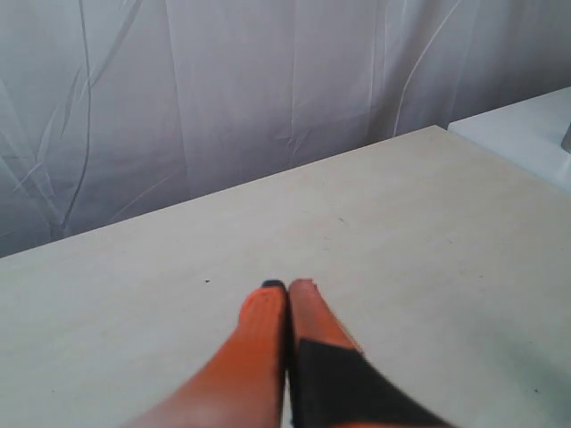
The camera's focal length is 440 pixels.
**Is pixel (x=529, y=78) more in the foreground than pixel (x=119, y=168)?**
No

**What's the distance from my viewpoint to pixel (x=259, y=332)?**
0.088 meters

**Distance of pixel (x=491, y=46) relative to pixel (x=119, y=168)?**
1.004 meters

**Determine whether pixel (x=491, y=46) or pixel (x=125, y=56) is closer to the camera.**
Pixel (x=125, y=56)

